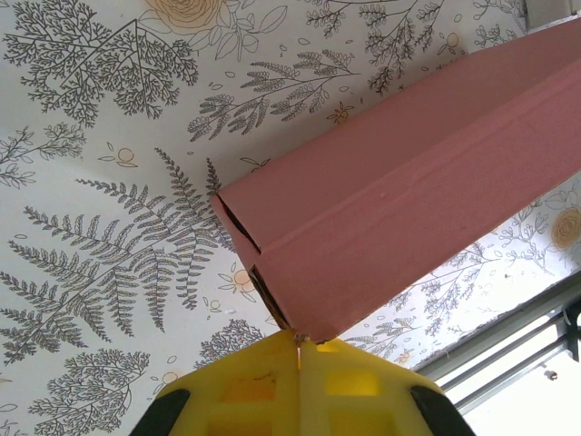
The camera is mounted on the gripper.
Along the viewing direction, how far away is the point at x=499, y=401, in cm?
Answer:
Around 35.3 cm.
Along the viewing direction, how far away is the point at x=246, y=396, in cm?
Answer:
Around 7.2 cm.
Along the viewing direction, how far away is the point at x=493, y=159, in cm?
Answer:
Around 11.0 cm.
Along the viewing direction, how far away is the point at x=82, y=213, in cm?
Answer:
Around 19.0 cm.
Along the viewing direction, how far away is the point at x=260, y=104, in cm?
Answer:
Around 20.6 cm.
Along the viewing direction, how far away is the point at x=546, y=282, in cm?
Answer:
Around 32.9 cm.
